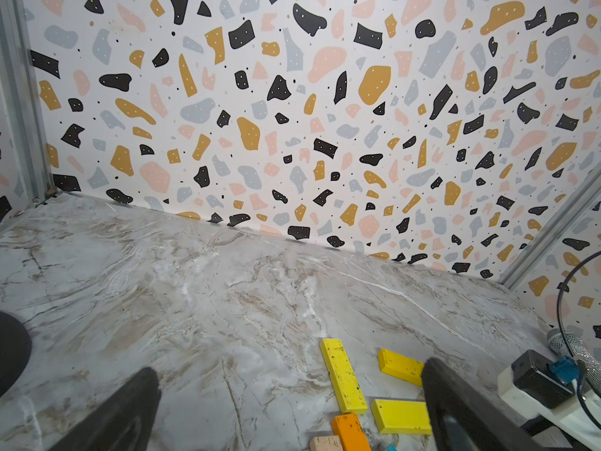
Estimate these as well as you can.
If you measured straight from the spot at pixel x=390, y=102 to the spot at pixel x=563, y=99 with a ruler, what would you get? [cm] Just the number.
37.8
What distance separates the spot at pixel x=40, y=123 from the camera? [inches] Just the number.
16.2
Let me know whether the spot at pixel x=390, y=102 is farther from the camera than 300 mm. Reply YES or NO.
YES
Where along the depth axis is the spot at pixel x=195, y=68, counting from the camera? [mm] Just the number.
429
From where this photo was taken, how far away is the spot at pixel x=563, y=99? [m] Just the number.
0.587
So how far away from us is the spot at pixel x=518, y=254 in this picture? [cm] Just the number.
77.9
